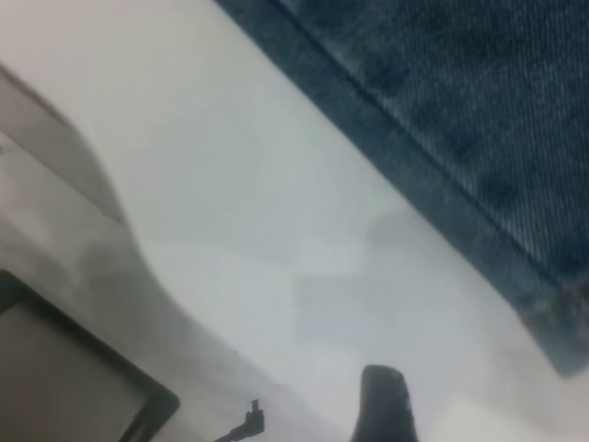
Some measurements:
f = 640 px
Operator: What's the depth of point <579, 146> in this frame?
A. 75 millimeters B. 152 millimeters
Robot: B. 152 millimeters
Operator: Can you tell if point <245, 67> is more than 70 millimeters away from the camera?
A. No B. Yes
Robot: B. Yes
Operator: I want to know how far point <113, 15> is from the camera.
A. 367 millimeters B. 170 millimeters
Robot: B. 170 millimeters
